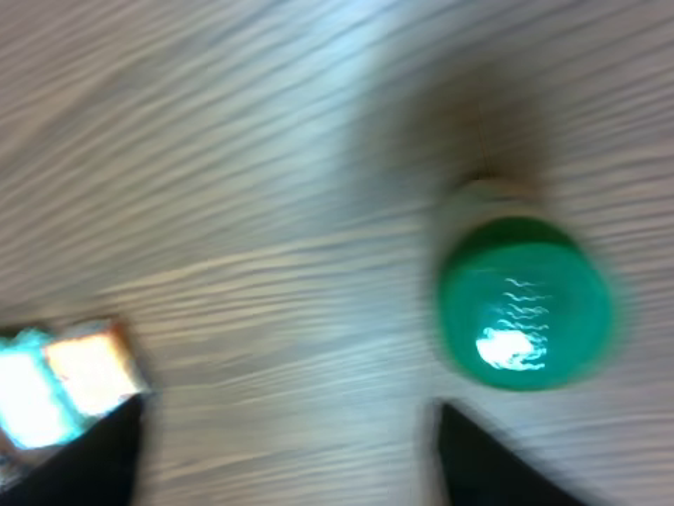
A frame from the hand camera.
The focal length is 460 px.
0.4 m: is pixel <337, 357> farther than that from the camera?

No

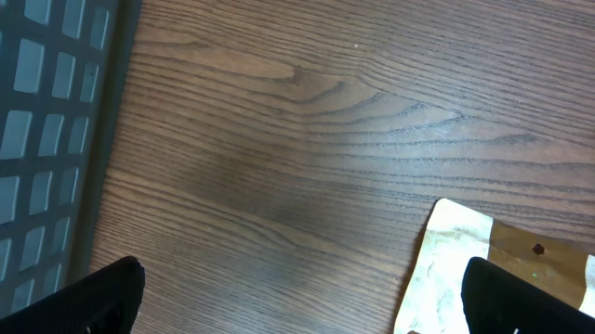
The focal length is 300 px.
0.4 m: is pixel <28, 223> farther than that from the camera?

No

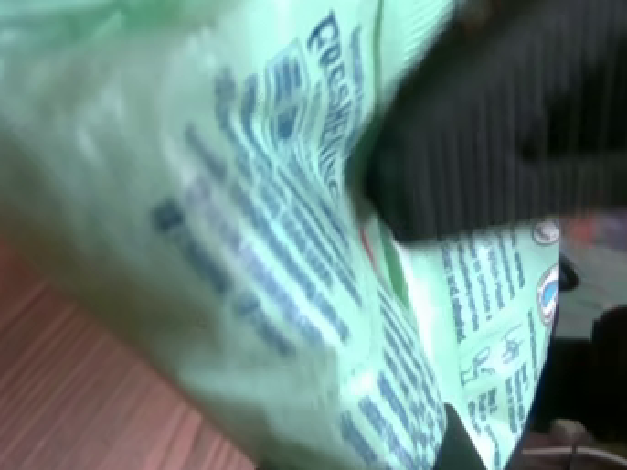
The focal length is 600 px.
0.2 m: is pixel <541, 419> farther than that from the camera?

Yes

